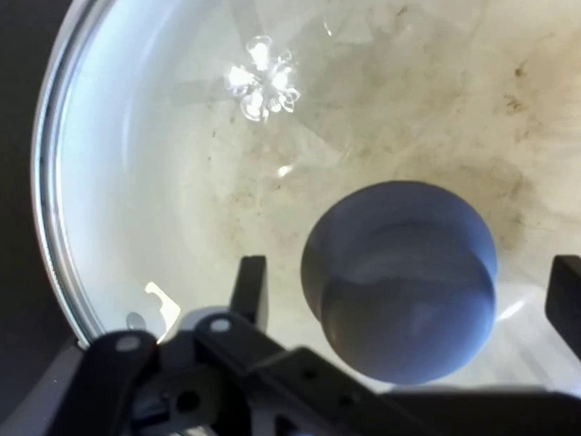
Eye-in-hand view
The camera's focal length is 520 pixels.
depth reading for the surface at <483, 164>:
25.7cm
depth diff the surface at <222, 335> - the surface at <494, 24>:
-11.6cm
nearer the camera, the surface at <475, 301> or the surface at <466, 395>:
The surface at <466, 395>
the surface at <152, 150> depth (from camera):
25.3cm
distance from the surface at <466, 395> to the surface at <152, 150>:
19.7cm
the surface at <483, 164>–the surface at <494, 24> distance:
6.6cm
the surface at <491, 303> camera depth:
15.2cm
